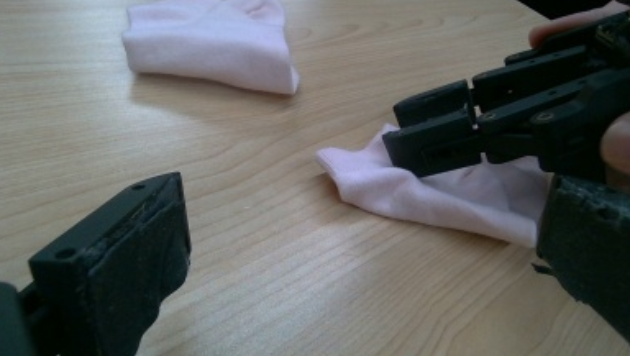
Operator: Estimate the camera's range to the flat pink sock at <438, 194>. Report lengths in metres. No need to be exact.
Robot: around 0.16 metres
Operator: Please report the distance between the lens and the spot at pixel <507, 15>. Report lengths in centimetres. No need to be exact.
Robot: around 43 centimetres
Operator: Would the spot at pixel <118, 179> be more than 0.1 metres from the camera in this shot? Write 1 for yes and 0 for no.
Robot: 1
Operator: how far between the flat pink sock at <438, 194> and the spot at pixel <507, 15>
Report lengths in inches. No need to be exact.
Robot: around 15 inches
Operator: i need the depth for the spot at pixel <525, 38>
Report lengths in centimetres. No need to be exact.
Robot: around 39 centimetres
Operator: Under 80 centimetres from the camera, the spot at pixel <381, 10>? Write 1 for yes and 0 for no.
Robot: 1
